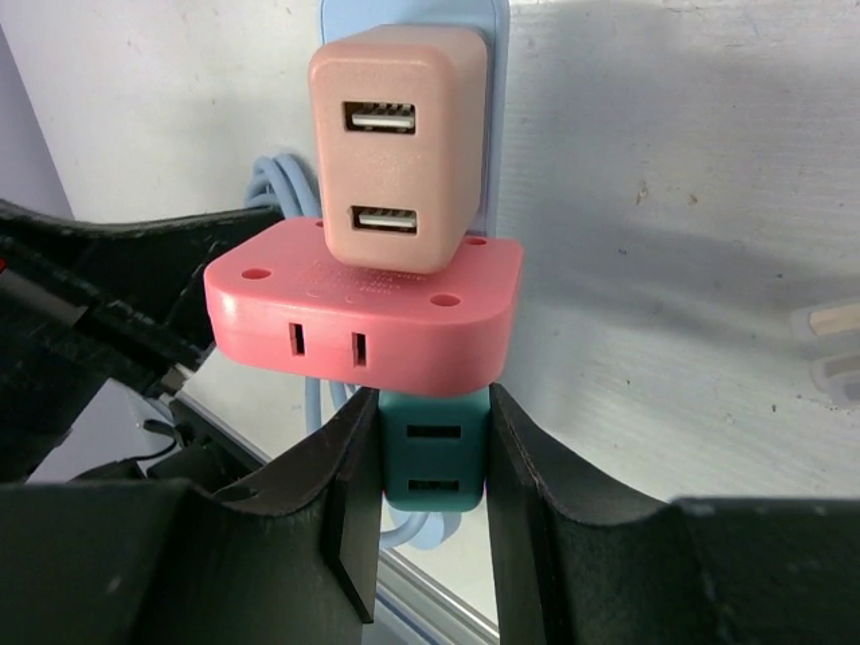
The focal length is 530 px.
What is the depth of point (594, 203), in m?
0.172
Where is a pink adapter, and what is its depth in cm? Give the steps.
Position in the image: (290, 309)
Opposite edges: (206, 289), (512, 322)
Apparent size = √((512 − 206)² + (322 − 289)²) = 308 px
Actual size ≈ 6.0 cm
Depth = focal length × actual size / apparent size = 530 × 6.0 / 308 = 10.3 cm
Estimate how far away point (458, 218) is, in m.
0.104
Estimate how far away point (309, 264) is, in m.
0.114
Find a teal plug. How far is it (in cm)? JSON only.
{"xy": [434, 437], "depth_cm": 11.2}
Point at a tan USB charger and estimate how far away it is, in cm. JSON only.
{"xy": [398, 90], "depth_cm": 8.9}
